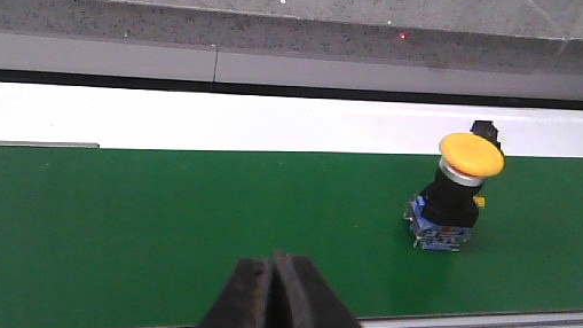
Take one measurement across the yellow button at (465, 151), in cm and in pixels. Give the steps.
True span ≈ 3.7 cm
Edges: (442, 140), (501, 169)
Apparent span = √((501 − 442)² + (169 − 140)²) = 66 px
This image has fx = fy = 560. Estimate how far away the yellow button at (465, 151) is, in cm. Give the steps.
Depth = focal length × true span / apparent span = 560 × 3.7 / 66 = 31.4 cm
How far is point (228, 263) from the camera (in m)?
0.340
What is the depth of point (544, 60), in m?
0.625
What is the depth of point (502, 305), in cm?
34.6
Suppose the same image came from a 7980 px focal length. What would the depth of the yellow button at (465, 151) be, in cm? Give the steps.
Depth = focal length × true span / apparent span = 7980 × 3.7 / 66 = 447.4 cm
